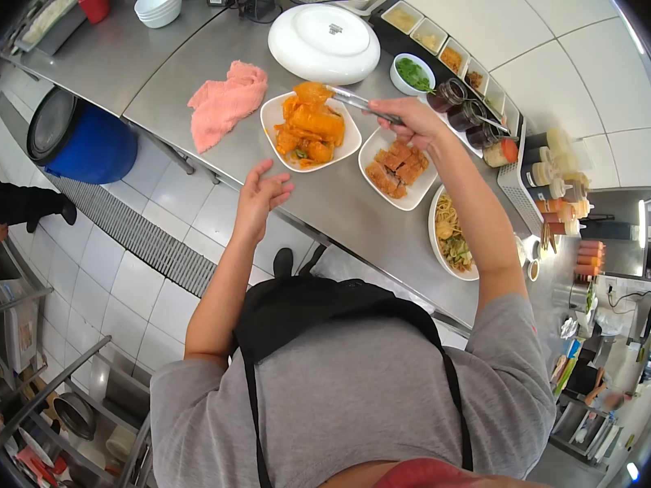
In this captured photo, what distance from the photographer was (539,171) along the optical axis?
42.0cm

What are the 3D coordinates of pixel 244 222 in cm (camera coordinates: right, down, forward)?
(-11.4, -3.0, 33.7)

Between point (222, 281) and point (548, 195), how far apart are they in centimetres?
77.0

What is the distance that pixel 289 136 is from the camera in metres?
0.374

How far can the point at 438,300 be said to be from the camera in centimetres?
54.1

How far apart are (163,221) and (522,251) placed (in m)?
1.473

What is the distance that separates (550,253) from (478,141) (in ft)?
1.884

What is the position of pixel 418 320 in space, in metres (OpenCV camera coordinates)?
(0.114, 0.093, 0.282)

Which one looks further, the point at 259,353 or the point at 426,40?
the point at 426,40

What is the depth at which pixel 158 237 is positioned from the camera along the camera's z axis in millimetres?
1092

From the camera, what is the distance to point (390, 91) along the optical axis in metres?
0.477

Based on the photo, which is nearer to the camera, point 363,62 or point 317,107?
point 317,107

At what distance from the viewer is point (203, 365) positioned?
26.1 centimetres

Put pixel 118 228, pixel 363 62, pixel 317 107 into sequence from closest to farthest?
pixel 317 107, pixel 363 62, pixel 118 228

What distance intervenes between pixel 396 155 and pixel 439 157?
0.393 ft

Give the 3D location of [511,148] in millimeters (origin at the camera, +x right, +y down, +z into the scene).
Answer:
(461, -241, 459)

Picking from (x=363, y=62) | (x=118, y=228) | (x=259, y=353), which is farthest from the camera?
(x=118, y=228)

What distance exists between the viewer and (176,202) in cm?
109.5

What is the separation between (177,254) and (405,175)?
115.9 centimetres

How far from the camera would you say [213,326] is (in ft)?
1.016

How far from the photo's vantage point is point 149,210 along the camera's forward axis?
1.065 m

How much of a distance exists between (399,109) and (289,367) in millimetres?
334
